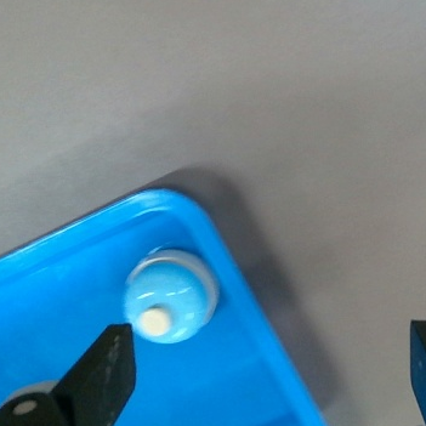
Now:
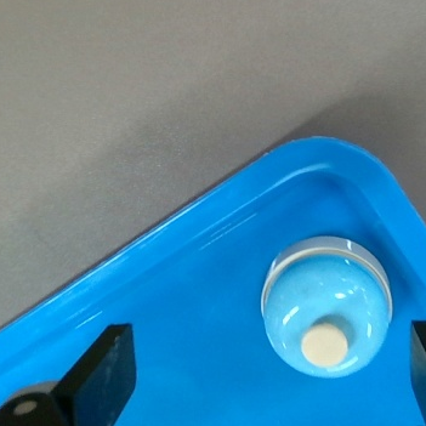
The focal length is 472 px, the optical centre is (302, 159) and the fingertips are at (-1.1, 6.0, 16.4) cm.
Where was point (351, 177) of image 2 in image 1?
[183, 217]
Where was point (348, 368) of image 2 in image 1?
[176, 338]
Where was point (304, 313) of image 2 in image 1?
[146, 300]
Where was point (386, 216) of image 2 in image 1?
[205, 245]
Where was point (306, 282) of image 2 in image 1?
[152, 280]
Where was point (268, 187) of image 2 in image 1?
[130, 216]
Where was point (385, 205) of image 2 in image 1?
[205, 237]
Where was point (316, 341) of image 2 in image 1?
[149, 318]
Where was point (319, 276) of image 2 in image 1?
[161, 277]
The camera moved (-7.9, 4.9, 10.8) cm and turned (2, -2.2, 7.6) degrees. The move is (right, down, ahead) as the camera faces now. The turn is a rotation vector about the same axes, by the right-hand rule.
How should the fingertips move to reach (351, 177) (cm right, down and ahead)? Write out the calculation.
Same point in image 1: (183, 217)
Lens distortion: small
With the camera's turn undone = (183, 217) rotated by (-2, 2.2, -7.6) degrees = (211, 247)
Parallax in x = 211 − 351 = -140 px
Pixels from centre = 211 − 302 = -91 px
Depth = (focal length × move right − pixels from centre × move ahead) / parallax = (472 × (-7.9) − (-91) × 10.8) / (-140) = (-3728.8 − (-982.8)) / (-140) = -2746 / (-140) = 19.6 cm
Right of the camera = (x − centre x) × depth / focal length = (351 − 302) × 19.6 / 472 = 2.0 cm
Down from the camera = (y − centre y) × depth / focal length = (177 − 159) × 19.6 / 472 = 0.7 cm
Offset = (right, down, depth) − fingertips = (2.0, 0.7, 19.6) − (-1.1, 6.0, 16.4) = (3.1, -5.3, 3.2) cm
If I closed now, would that point be between the fingertips? no
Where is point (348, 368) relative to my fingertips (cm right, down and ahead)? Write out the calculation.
Same point in image 1: (176, 338)
Lens distortion: small
With the camera's turn undone = (176, 338) rotated by (-2, 2.2, -7.6) degrees = (219, 370)
Parallax in x = 219 − 348 = -129 px
Pixels from centre = 219 − 302 = -83 px
Depth = (focal length × move right − pixels from centre × move ahead) / parallax = (472 × (-7.9) − (-83) × 10.8) / (-129) = (-3728.8 − (-896.4)) / (-129) = -2832.4 / (-129) = 22.0 cm
Right of the camera = (x − centre x) × depth / focal length = (348 − 302) × 22.0 / 472 = 2.1 cm
Down from the camera = (y − centre y) × depth / focal length = (368 − 159) × 22.0 / 472 = 9.7 cm
Offset = (right, down, depth) − fingertips = (2.1, 9.7, 22.0) − (-1.1, 6.0, 16.4) = (3.2, 3.7, 5.6) cm
If I closed now, would that point be between the fingertips? no
